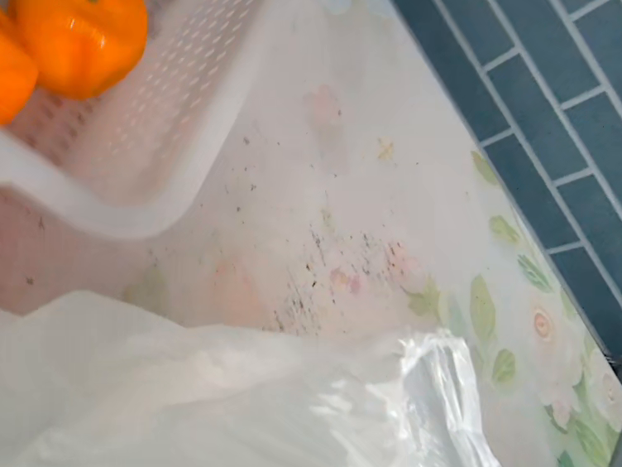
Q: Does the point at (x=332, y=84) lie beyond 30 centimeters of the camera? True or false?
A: True.
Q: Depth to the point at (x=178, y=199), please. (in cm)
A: I'd say 20.8 centimeters.
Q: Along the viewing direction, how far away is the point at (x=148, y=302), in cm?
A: The point at (x=148, y=302) sits about 30.0 centimeters away.
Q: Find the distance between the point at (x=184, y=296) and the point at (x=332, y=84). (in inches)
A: Roughly 8.6 inches.
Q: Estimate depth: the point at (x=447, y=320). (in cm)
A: Looks like 47.0 centimeters.
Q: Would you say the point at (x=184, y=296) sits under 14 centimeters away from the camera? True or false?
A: False.
